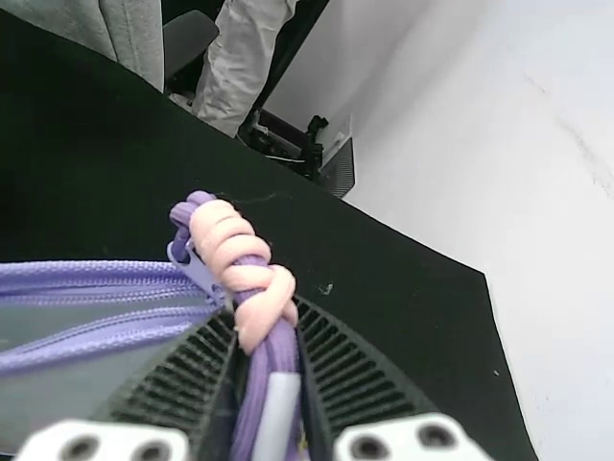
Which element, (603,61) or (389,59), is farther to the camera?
(389,59)

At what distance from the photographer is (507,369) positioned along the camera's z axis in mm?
592

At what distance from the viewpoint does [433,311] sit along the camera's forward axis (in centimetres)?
57.5

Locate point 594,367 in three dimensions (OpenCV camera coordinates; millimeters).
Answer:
(396, 190, 586)

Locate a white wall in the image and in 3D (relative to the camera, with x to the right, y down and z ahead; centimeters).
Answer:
[460, 115], at (39.0, -26.8, 106.0)

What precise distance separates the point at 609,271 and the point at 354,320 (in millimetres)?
401

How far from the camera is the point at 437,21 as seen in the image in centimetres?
133.8

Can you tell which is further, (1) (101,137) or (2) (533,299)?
(2) (533,299)

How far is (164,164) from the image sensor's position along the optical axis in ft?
1.56

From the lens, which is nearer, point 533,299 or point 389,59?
point 533,299

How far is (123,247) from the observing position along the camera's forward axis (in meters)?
0.39

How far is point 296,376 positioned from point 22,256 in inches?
12.54

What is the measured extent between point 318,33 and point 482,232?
122.0 cm

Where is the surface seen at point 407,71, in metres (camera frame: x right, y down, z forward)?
(0.344, -0.497, 1.405)

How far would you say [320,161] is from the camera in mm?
1761

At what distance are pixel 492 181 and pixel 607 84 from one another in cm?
24.8

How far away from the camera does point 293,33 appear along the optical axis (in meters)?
1.71

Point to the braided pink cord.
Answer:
(240, 259)

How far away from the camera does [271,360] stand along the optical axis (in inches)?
4.26
